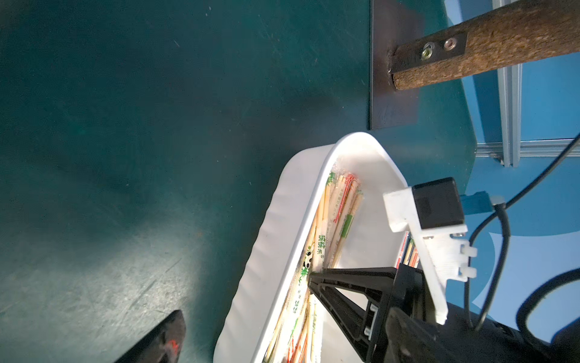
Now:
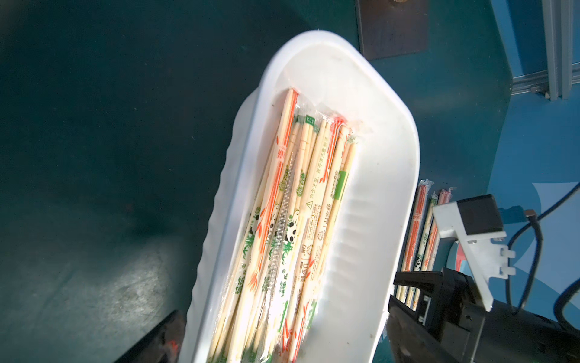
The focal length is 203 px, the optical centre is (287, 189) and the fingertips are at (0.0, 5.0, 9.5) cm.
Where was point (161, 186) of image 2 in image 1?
[225, 218]
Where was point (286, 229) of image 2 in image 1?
[305, 257]
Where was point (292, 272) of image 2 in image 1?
[304, 293]
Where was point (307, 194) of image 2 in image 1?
[323, 231]
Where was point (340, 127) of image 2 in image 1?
[352, 181]
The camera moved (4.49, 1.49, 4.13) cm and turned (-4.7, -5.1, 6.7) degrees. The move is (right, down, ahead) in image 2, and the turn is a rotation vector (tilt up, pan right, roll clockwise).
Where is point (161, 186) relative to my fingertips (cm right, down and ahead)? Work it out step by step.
Same point in image 1: (225, 218)
Lens distortion: small
Corrected for the turn = (225, 218) rotated by (4.7, 5.1, -6.7) degrees = (247, 207)
Shift in x = 247 - 161 = 86 px
Pixels from centre = 247 - 287 = -40 px
Depth = (focal length * move right - pixels from centre * move ahead) / shift = (203 * 4.49 - (-40) * 4.13) / 86 = (911.47 - (-165.2)) / 86 = 1076.67 / 86 = 12.5 cm
Right of the camera = (x - centre x) * depth / focal length = (161 - 287) * 12.5 / 203 = -7.8 cm
Down from the camera = (y - centre y) * depth / focal length = (186 - 189) * 12.5 / 203 = -0.2 cm
Offset = (right, down, depth) - fingertips = (-7.8, -0.2, 12.5) - (0.0, 5.0, 9.5) = (-7.8, -5.2, 3.0) cm
Is that point where the fingertips would close? no
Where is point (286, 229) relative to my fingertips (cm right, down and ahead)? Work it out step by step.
Same point in image 1: (305, 257)
Lens distortion: small
Corrected for the turn = (305, 257) rotated by (4.7, 5.1, -6.7) degrees = (330, 236)
Shift in x = 330 - 286 = 44 px
Pixels from centre = 330 - 287 = 43 px
Depth = (focal length * move right - pixels from centre * move ahead) / shift = (203 * 4.49 - 43 * 4.13) / 44 = (911.47 - 177.59) / 44 = 733.88 / 44 = 16.7 cm
Right of the camera ≈ 0.0 cm
Down from the camera ≈ 3.1 cm
Offset = (right, down, depth) - fingertips = (0.0, 3.1, 16.7) - (0.0, 5.0, 9.5) = (0.0, -1.9, 7.2) cm
Is that point where the fingertips would close? no
